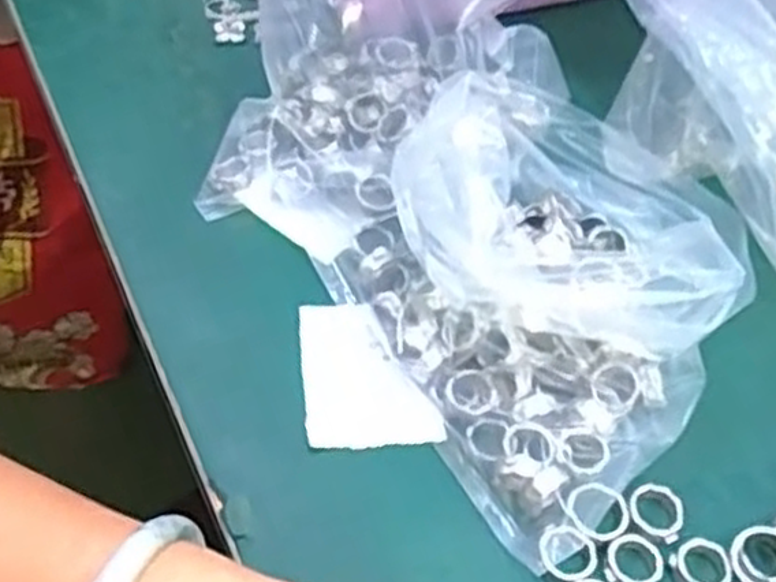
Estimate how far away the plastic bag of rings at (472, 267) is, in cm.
41.5
